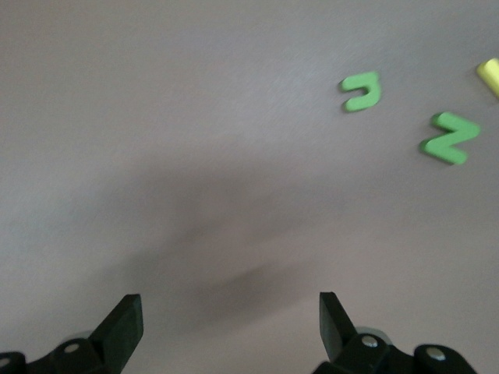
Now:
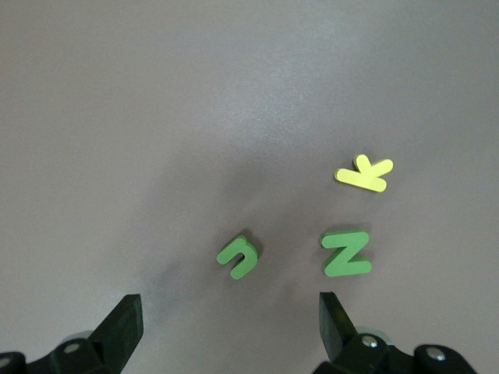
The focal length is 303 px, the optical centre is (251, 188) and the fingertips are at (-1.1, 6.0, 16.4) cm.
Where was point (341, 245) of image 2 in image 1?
[455, 127]
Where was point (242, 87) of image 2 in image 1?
out of view
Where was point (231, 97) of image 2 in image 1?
out of view
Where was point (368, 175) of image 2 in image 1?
out of view
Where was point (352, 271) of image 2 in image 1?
[447, 156]
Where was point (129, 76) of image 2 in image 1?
out of view
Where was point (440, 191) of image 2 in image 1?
out of view
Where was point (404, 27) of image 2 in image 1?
out of view
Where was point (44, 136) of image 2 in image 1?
out of view
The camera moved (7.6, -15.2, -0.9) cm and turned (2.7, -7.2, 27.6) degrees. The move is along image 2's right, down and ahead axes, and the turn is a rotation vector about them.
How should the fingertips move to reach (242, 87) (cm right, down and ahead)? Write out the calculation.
In image 1: out of view, so can't triangulate
Depth ≈ 20.1 cm
Right of the camera = (x - centre x) · depth / focal length = (242 - 251) · 20.1 / 303 = -0.6 cm
Down from the camera = (y - centre y) · depth / focal length = (87 - 188) · 20.1 / 303 = -6.7 cm
Offset = (right, down, depth) - fingertips = (-0.6, -6.7, 20.1) - (-1.1, 6.0, 16.4) = (0.5, -12.7, 3.7) cm
Would the fingertips close on that exact spot? no
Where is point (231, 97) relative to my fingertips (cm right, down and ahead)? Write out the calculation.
In image 1: out of view, so can't triangulate
Depth ≈ 20.2 cm
Right of the camera = (x - centre x) · depth / focal length = (231 - 251) · 20.2 / 303 = -1.3 cm
Down from the camera = (y - centre y) · depth / focal length = (97 - 188) · 20.2 / 303 = -6.1 cm
Offset = (right, down, depth) - fingertips = (-1.3, -6.1, 20.2) - (-1.1, 6.0, 16.4) = (-0.2, -12.1, 3.8) cm
Would the fingertips close on that exact spot? no
